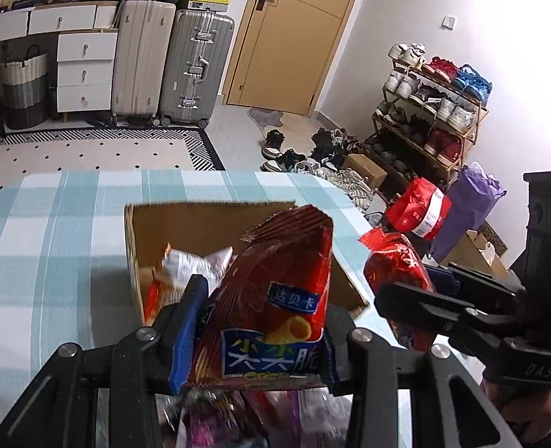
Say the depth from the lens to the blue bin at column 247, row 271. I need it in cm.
Can't see any blue bin
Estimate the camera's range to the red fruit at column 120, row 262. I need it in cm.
Red fruit not found
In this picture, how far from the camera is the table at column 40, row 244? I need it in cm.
30.0 centimetres
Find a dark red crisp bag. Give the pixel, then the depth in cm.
column 275, row 289, 8.8 centimetres
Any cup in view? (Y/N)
N
